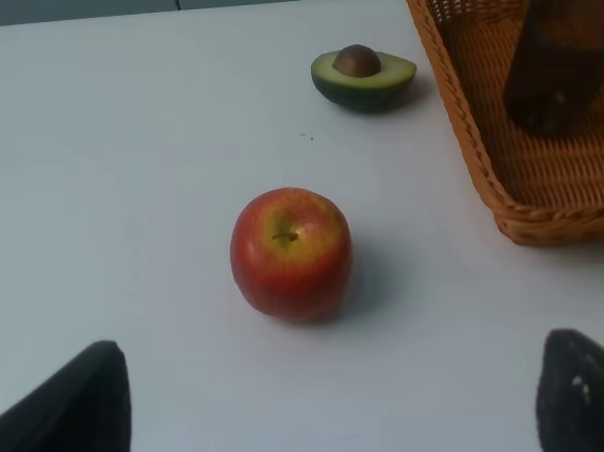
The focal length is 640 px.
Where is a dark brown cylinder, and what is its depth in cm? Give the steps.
Pixel: (560, 57)
Edges: (520, 36), (602, 82)
Span in pixels = √((602 − 520)² + (82 − 36)²) = 94 px
True span ≈ 6.5 cm
Distance = focal length × true span / span in pixels = 640 × 6.5 / 94 = 44.3 cm
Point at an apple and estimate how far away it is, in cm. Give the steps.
Pixel: (291, 251)
Edges: (290, 188), (290, 321)
Span in pixels = 321 − 188 = 133 px
True span ≈ 8.4 cm
Distance = focal length × true span / span in pixels = 640 × 8.4 / 133 = 40.4 cm
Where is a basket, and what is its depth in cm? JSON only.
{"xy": [474, 146], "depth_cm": 42.7}
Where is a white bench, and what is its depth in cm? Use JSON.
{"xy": [106, 157], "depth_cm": 50.1}
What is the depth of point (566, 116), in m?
0.476
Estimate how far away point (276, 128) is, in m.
0.525
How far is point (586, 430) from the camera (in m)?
0.104
